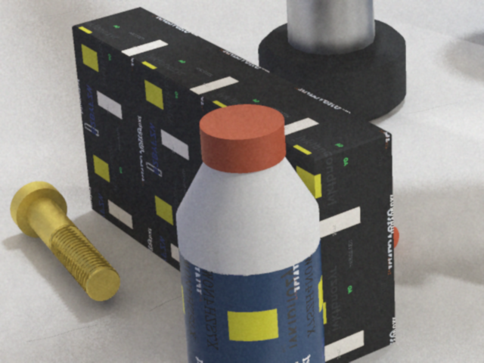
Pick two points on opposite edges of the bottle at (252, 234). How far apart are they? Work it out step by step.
Physical size ≈ 5.1 cm
Opposite edges: (177, 237), (319, 232)
Apparent size = √((319 - 177)² + (237 - 232)²) = 142 px
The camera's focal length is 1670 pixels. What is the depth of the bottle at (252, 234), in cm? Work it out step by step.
Depth = focal length · physical size / apparent size = 1670 · 5.1 / 142 = 60.0 cm
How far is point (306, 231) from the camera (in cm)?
59.2
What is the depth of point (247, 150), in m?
0.58
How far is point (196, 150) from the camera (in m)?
0.69
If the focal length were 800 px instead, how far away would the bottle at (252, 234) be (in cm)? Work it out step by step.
Depth = focal length · physical size / apparent size = 800 · 5.1 / 142 = 28.7 cm
